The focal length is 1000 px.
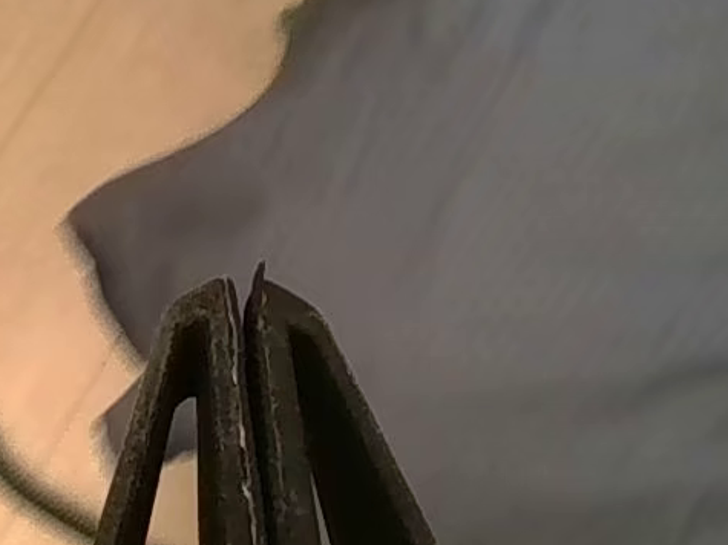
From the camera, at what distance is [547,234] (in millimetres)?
396

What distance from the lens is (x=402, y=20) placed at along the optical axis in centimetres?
41.1

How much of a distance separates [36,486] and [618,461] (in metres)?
0.699

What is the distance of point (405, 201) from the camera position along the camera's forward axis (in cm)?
39.7

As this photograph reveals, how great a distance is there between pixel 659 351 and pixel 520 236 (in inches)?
2.58

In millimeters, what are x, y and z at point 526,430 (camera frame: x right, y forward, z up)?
(60, 403, -62)

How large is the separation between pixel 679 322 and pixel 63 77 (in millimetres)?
880

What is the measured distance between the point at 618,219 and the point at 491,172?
0.161 feet

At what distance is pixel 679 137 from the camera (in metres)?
0.409

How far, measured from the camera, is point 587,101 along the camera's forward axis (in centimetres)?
40.4

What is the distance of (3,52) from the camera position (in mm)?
1107

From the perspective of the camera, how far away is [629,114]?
40.7 cm

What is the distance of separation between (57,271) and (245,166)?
66.1 centimetres

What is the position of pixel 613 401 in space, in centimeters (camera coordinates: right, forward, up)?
(9.0, 39.7, -4.9)

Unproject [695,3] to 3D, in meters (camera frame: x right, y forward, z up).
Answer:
(0.121, 0.424, 0.101)

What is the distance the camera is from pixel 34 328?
1.003 m

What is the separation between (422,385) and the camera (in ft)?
1.330

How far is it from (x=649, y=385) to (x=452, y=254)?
86mm
